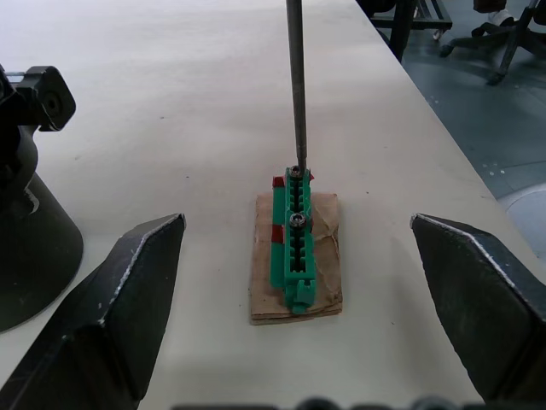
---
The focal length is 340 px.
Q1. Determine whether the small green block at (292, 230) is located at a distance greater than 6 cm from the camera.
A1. yes

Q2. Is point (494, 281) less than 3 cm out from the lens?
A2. no

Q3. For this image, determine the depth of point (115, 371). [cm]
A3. about 6.1 cm

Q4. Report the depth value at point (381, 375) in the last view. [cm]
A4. about 8.5 cm

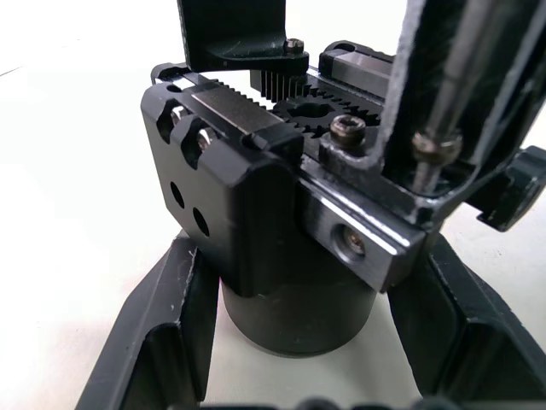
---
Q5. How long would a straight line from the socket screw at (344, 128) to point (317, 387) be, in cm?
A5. about 6.8 cm

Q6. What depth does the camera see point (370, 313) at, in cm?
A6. about 9.1 cm

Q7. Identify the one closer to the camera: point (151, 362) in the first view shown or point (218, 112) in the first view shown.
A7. point (151, 362) in the first view shown

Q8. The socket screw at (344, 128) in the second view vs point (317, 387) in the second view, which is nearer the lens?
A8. the socket screw at (344, 128) in the second view

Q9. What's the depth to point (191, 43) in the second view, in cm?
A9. about 7.2 cm

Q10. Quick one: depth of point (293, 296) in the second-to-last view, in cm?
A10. about 9.3 cm

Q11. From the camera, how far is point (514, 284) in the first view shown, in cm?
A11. about 6.1 cm

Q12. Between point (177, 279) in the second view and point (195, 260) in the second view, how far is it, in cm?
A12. about 0.6 cm

